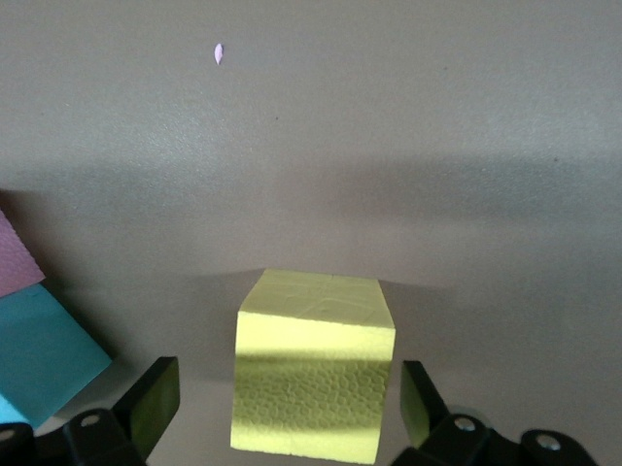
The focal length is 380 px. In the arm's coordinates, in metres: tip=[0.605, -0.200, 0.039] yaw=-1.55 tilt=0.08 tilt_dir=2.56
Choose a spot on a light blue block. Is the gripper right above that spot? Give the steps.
Light blue block: pixel (51, 358)
Spot straight below the gripper: (290, 379)
Offset right in the picture ≈ -0.123 m
Offset up in the picture ≈ 0.001 m
Picture right, in the arm's axes = (cos(yaw), sin(yaw)) = (cos(-1.55), sin(-1.55)) = (0.021, -1.000)
Picture up, in the arm's axes = (-sin(yaw), cos(yaw)) = (1.000, 0.021)
Move = offset right × picture right + offset up × picture up = -0.123 × (0.021, -1.000) + 0.001 × (1.000, 0.021) = (-0.002, 0.123) m
New position = tip + move = (0.605, -0.200) + (-0.002, 0.123) = (0.603, -0.077) m
Length of the move = √((-0.002)² + 0.123²) = 0.123 m
Lined up (within 0.02 m)? 0.123 ≥ 0.02, so no
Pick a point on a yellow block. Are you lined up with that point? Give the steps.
Yellow block: pixel (316, 337)
Spot straight below the gripper: (290, 379)
Offset right in the picture ≈ 0.013 m
Offset up in the picture ≈ 0.028 m
Picture right, in the arm's axes = (cos(yaw), sin(yaw)) = (cos(-1.55), sin(-1.55)) = (0.021, -1.000)
Picture up, in the arm's axes = (-sin(yaw), cos(yaw)) = (1.000, 0.021)
Move = offset right × picture right + offset up × picture up = 0.013 × (0.021, -1.000) + 0.028 × (1.000, 0.021) = (0.028, -0.012) m
New position = tip + move = (0.605, -0.200) + (0.028, -0.012) = (0.633, -0.212) m
Length of the move = √(0.028² + (-0.012)²) = 0.030 m
Lined up (within 0.02 m)? 0.030 ≥ 0.02, so no
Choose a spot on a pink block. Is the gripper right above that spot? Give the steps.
Pink block: pixel (20, 272)
Spot straight below the gripper: (290, 379)
Offset right in the picture ≈ -0.147 m
Offset up in the picture ≈ 0.041 m
Picture right, in the arm's axes = (cos(yaw), sin(yaw)) = (cos(-1.55), sin(-1.55)) = (0.021, -1.000)
Picture up, in the arm's axes = (-sin(yaw), cos(yaw)) = (1.000, 0.021)
Move = offset right × picture right + offset up × picture up = -0.147 × (0.021, -1.000) + 0.041 × (1.000, 0.021) = (0.038, 0.148) m
New position = tip + move = (0.605, -0.200) + (0.038, 0.148) = (0.643, -0.052) m
Length of the move = √(0.038² + 0.148²) = 0.153 m
Lined up (within 0.02 m)? 0.153 ≥ 0.02, so no
